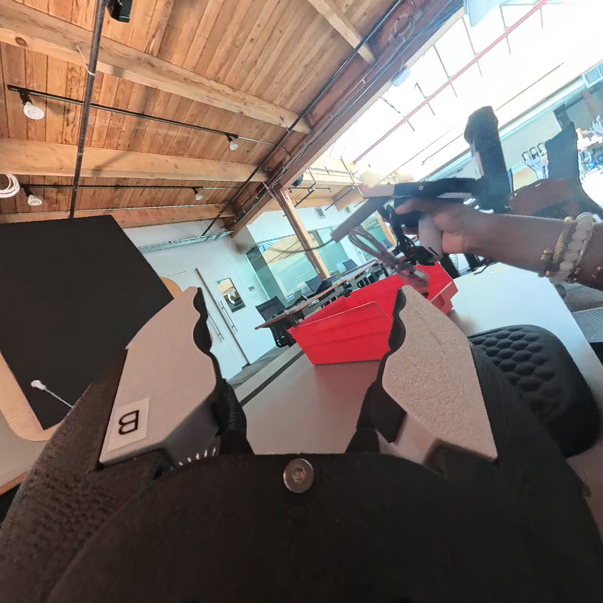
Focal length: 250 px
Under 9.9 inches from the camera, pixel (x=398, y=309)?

Yes.

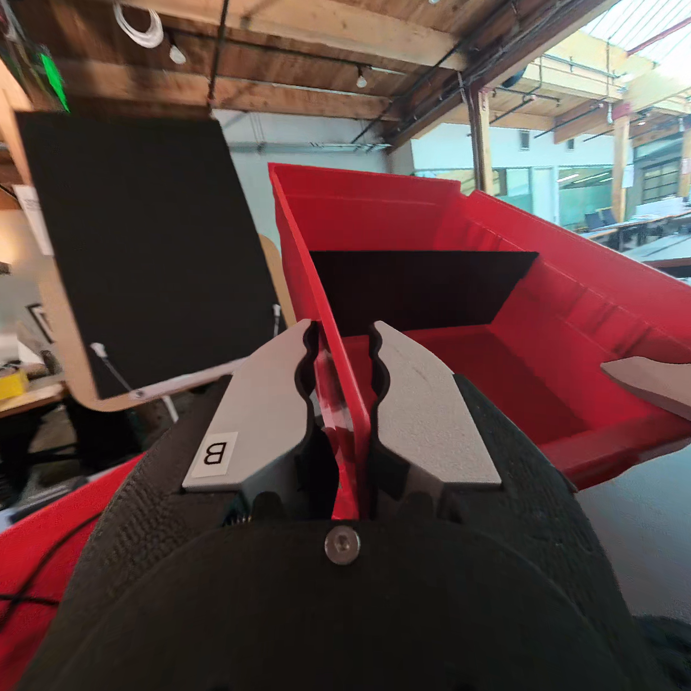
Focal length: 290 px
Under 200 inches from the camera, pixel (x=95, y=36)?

Yes.

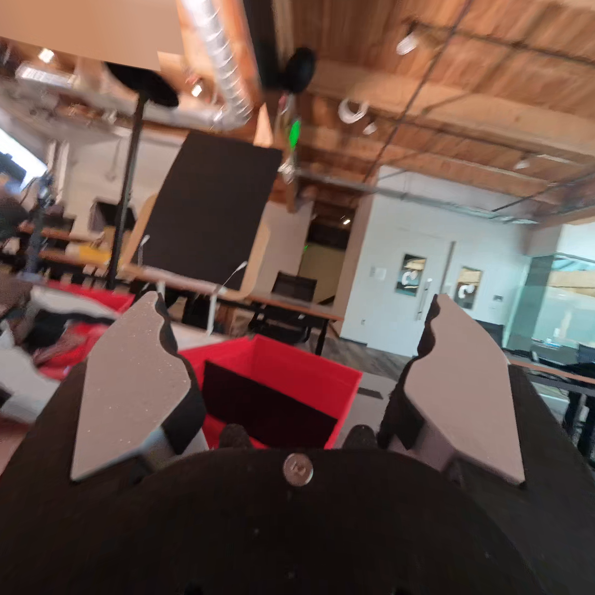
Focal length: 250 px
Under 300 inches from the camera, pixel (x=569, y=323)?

Yes.

